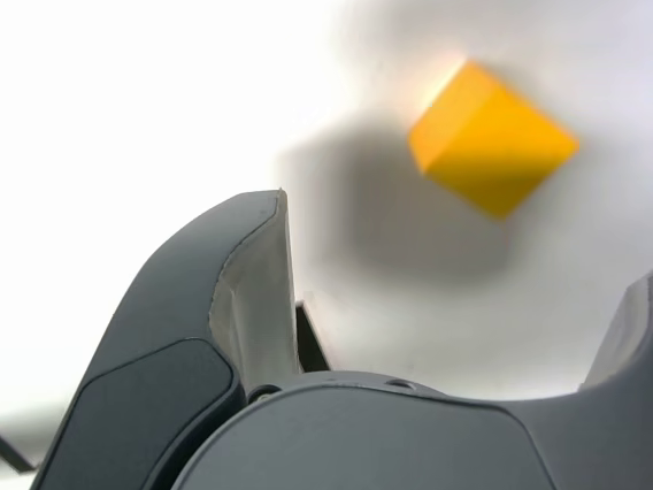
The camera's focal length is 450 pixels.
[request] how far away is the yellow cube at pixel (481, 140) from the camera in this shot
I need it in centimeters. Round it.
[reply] 16 cm
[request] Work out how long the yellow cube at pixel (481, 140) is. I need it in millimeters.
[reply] 53 mm
